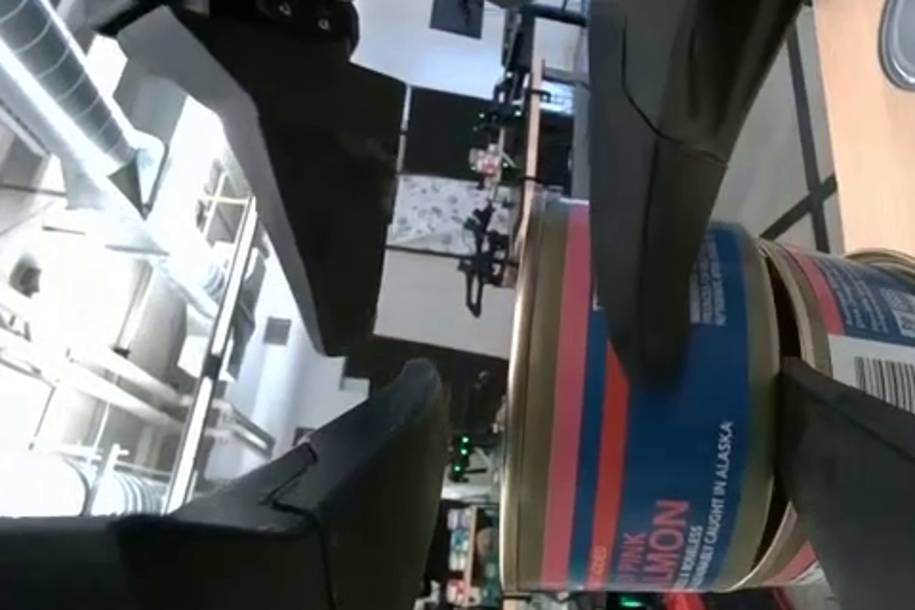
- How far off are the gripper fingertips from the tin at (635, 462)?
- Around 1.5 cm
